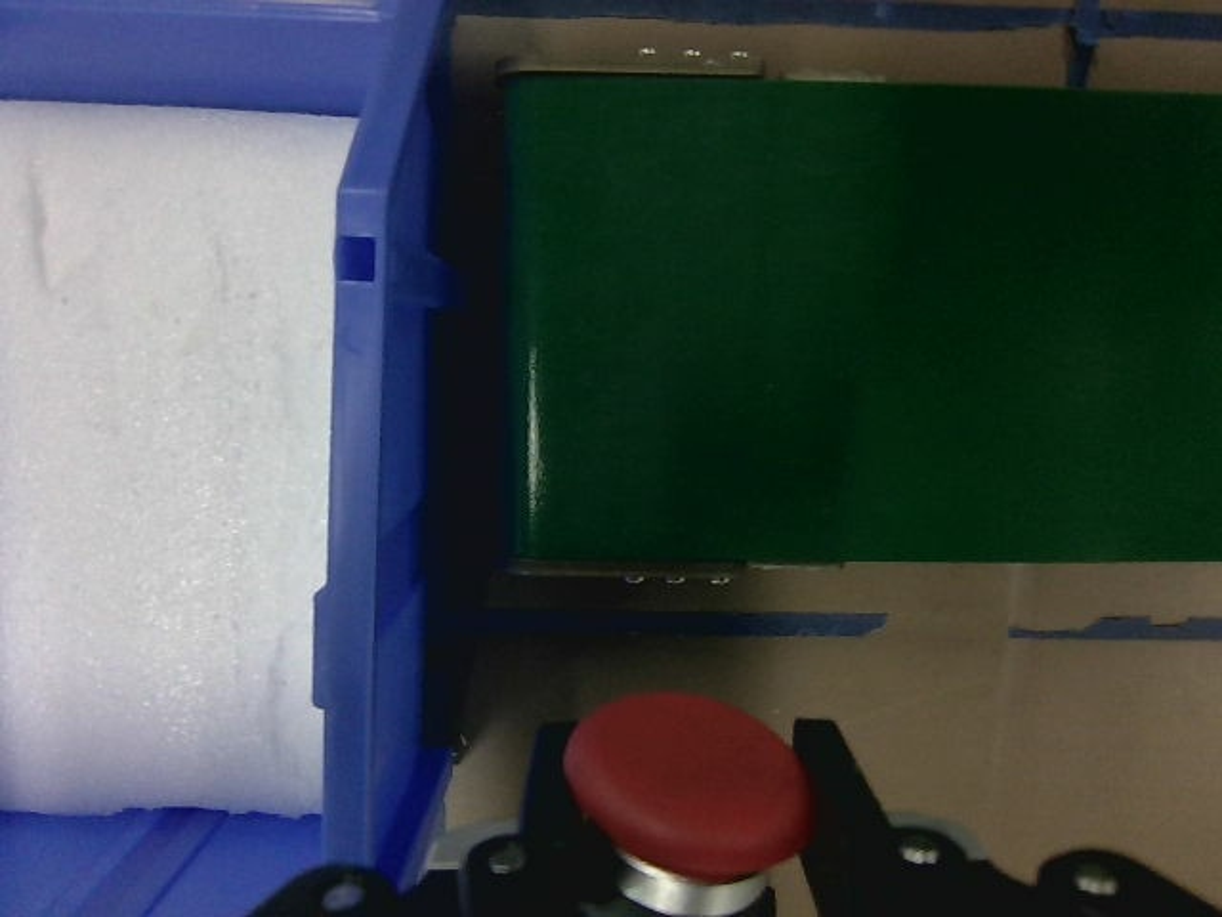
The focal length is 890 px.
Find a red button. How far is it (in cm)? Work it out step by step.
Position in the image: (694, 788)
Edges: (569, 745), (810, 825)
Size in pixels = √((810 - 569)² + (825 - 745)²) = 254 px
Physical size ≈ 3.8 cm
Distance = focal length · physical size / size in pixels = 890 · 3.8 / 254 = 13.3 cm
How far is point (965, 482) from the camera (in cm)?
28.0
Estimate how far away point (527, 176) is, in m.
0.27
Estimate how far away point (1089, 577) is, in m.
0.36
